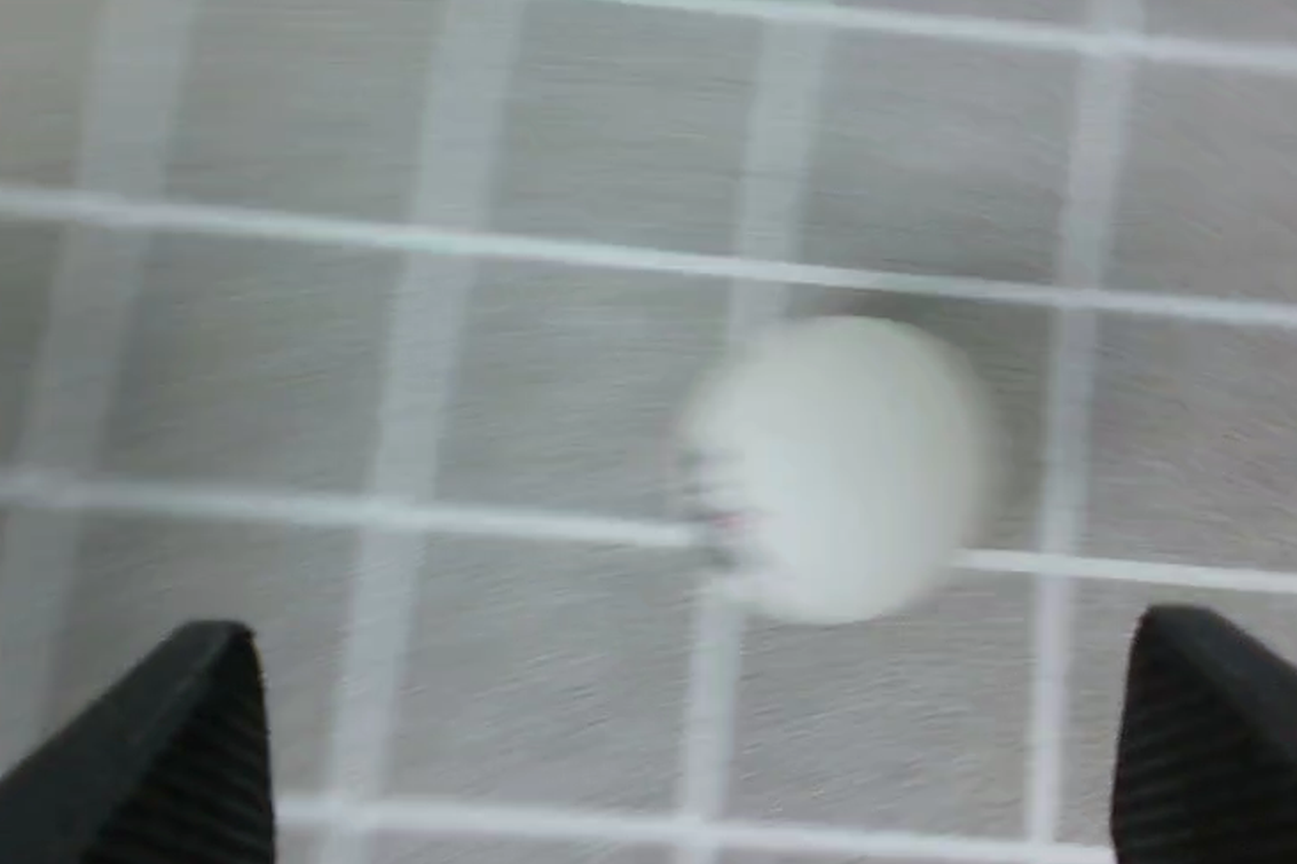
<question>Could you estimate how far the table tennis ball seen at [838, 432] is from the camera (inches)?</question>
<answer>Approximately 9.0 inches.</answer>
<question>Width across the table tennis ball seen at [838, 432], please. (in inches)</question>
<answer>1.8 inches wide.</answer>
